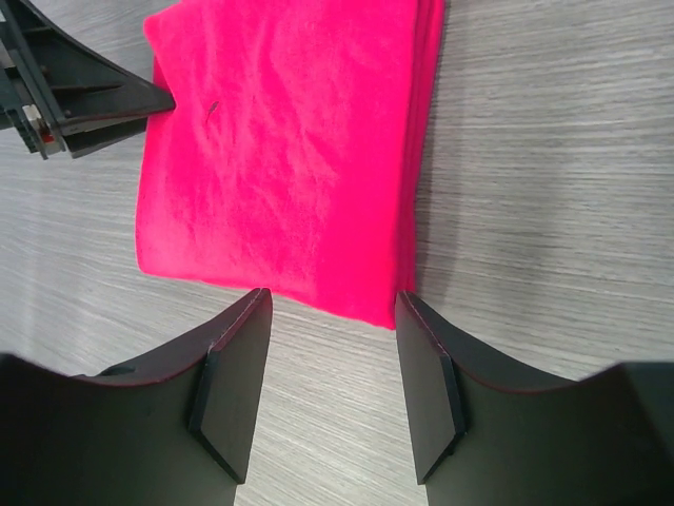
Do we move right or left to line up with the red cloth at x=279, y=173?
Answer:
left
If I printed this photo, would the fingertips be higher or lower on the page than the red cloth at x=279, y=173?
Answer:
lower
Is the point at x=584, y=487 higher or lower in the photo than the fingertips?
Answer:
lower
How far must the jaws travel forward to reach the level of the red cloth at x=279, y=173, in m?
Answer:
0.106
